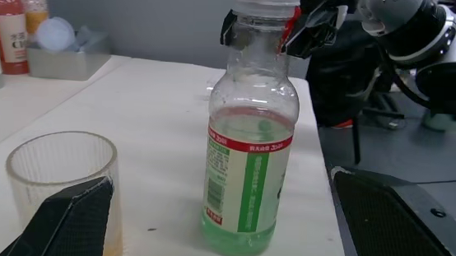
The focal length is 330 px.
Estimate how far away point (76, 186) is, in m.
0.089
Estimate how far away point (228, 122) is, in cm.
21.3
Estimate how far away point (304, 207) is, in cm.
32.3
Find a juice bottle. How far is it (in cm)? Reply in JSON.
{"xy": [254, 104], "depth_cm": 21.0}
